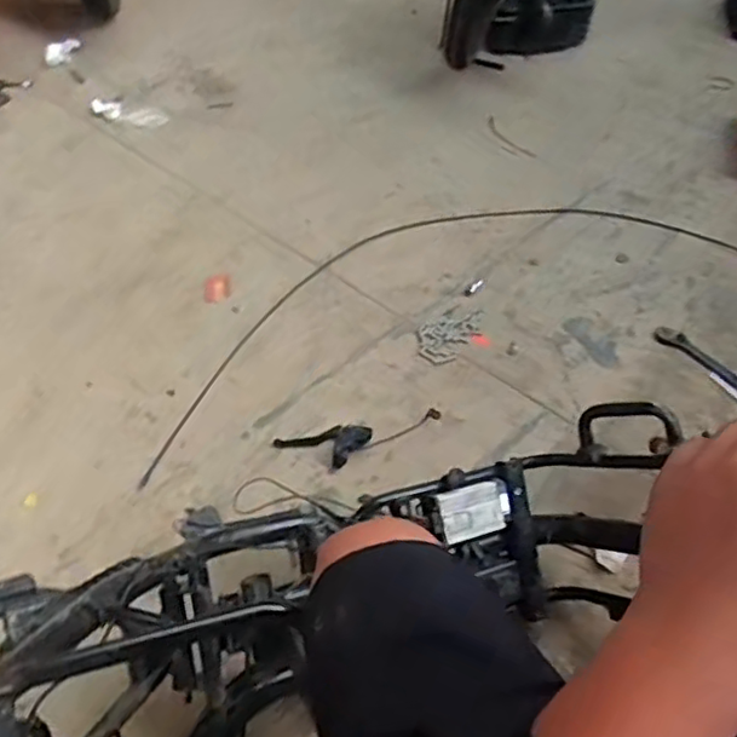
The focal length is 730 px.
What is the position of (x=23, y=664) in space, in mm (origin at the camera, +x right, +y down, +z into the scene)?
(-262, 225, 563)

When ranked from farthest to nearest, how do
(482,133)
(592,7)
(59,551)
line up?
(592,7) > (482,133) > (59,551)

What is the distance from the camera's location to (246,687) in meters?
0.911

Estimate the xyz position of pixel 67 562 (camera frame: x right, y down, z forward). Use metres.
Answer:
(-0.459, 0.294, 1.123)

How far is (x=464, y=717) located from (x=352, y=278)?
115.5 centimetres

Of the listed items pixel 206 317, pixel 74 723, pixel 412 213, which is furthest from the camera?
pixel 412 213

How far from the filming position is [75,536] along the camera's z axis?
116.8cm

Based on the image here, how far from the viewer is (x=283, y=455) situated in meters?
1.271

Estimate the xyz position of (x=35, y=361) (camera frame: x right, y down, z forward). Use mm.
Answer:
(-632, -14, 1385)

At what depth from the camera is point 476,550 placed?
3.457 feet

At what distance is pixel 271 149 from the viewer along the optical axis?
1.769 metres

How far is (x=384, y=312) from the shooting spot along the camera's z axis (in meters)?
1.507

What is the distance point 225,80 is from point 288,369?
3.515ft

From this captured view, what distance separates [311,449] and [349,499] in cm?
11.9

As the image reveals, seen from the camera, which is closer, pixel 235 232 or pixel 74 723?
pixel 74 723

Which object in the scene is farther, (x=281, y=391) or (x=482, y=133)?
(x=482, y=133)

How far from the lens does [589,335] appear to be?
149.0cm

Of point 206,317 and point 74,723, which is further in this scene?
point 206,317

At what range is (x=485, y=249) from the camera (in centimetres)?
163.0

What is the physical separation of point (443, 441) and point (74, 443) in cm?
64.0

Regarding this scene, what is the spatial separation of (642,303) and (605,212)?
0.293 m

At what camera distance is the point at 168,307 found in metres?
1.482

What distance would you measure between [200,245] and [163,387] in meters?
0.362
